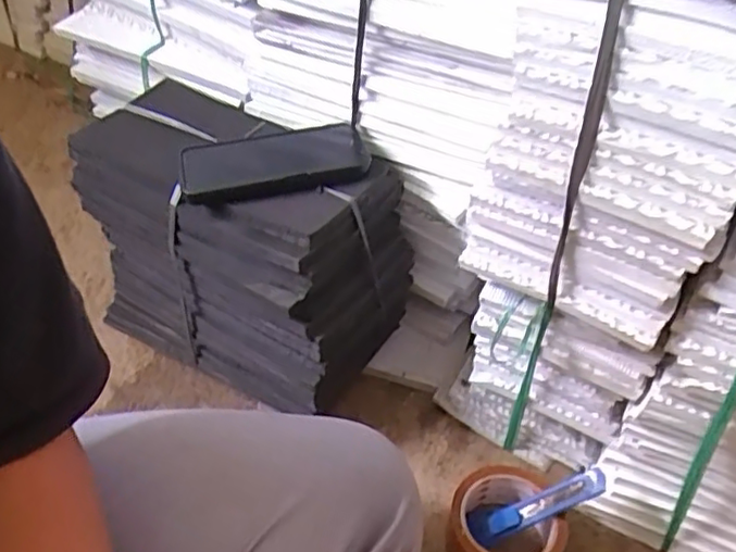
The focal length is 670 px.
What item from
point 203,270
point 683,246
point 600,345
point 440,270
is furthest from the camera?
point 440,270

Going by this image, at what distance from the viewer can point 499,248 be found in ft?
1.67

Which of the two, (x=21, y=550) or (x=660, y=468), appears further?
(x=660, y=468)

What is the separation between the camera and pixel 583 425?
23.56 inches

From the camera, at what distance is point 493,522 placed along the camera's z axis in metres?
0.59

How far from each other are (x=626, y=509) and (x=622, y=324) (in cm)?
21.0

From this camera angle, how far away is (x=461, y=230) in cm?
62.3

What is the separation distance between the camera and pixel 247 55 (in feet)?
2.14

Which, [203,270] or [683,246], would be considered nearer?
[683,246]

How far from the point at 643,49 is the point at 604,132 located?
5.4 cm

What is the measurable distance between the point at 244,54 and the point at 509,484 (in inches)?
18.65

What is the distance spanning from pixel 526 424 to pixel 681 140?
0.33 metres

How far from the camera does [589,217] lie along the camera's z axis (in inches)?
17.66

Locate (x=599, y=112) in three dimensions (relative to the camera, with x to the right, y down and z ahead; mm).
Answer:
(140, -99, 407)

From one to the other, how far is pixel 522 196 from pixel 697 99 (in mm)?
127

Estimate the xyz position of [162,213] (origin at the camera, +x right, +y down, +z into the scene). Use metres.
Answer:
(-0.180, -0.055, 0.591)

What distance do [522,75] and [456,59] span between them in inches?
5.38

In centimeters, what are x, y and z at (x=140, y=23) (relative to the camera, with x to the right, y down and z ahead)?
(-24.7, -27.4, 73.2)

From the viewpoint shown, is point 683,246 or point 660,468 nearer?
point 683,246

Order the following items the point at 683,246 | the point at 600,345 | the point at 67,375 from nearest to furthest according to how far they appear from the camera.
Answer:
the point at 67,375 → the point at 683,246 → the point at 600,345

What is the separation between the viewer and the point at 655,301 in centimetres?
46.2

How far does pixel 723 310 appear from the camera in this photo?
453 millimetres

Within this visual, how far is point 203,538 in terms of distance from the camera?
0.43m
